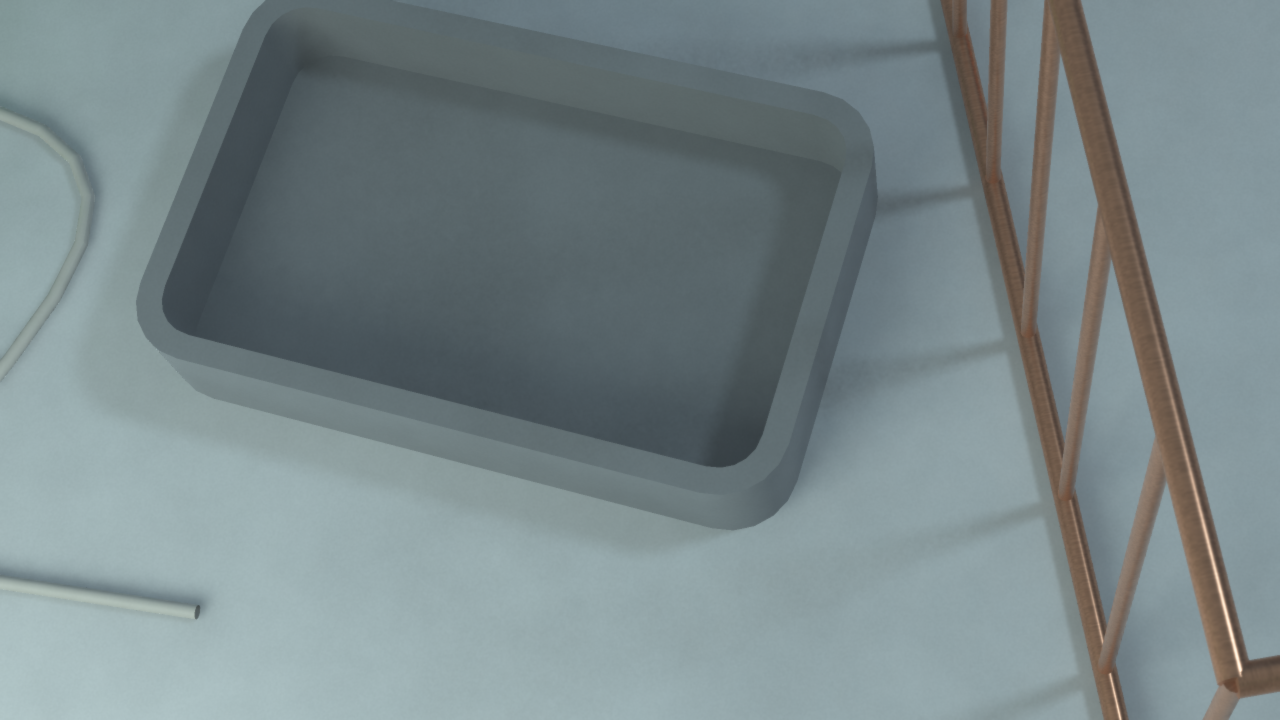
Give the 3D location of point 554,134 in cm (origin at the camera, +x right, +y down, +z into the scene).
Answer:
(-2.4, -6.4, 63.0)

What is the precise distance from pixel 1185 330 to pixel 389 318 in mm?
214

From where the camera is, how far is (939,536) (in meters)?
0.58

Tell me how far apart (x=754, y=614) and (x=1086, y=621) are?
8.4 cm

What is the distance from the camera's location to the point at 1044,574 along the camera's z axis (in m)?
0.57

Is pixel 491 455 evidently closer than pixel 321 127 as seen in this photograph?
Yes

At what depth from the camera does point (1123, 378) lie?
586 millimetres

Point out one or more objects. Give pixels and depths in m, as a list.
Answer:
- tray [518,253]: 0.618 m

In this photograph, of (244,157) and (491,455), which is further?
(244,157)

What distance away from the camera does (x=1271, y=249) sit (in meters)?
0.59

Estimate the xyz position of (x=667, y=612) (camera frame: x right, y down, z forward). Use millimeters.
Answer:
(7, 65, 579)

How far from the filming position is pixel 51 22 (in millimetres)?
669

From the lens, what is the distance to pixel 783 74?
2.070 feet

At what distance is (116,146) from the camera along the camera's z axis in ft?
2.14

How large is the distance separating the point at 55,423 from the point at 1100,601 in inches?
11.33

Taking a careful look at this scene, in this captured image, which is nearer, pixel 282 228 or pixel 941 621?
pixel 941 621

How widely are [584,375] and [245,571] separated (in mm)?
105

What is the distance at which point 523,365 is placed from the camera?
0.61 metres
